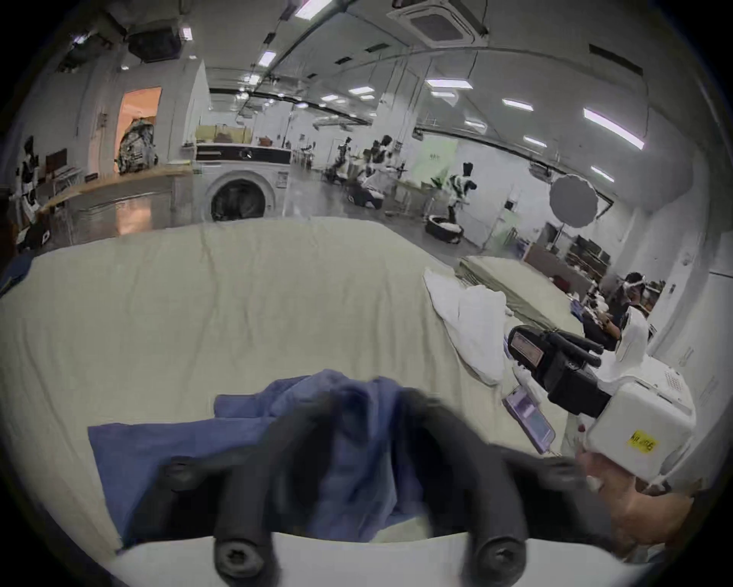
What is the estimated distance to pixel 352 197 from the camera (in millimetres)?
4058

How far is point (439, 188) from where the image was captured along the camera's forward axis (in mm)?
3592

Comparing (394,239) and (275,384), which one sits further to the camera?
(394,239)

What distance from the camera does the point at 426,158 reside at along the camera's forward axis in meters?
4.480

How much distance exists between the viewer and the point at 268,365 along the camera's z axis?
0.301m

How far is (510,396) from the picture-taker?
14.53 inches

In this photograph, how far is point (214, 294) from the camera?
374 millimetres

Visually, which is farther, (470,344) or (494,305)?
(494,305)

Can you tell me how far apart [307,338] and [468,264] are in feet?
5.138

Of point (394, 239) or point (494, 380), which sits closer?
point (494, 380)

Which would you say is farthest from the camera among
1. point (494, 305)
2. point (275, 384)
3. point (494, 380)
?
point (494, 305)

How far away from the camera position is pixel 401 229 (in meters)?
3.632

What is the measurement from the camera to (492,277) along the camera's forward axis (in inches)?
56.97

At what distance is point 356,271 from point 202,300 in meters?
0.401

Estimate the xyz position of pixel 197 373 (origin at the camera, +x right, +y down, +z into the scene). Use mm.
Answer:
(-247, 117, 242)

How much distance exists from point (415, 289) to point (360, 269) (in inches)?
6.61

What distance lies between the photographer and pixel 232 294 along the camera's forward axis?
39.0 centimetres

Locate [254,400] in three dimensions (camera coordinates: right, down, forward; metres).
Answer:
(-0.147, 0.140, 0.239)

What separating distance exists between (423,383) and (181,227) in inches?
33.74

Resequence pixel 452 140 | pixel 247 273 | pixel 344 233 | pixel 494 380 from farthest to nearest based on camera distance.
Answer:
pixel 452 140
pixel 344 233
pixel 247 273
pixel 494 380

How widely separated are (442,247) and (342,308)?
134.23 inches

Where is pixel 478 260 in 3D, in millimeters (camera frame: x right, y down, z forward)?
(942, -286, 1671)

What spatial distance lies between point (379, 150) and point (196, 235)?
4.106 meters
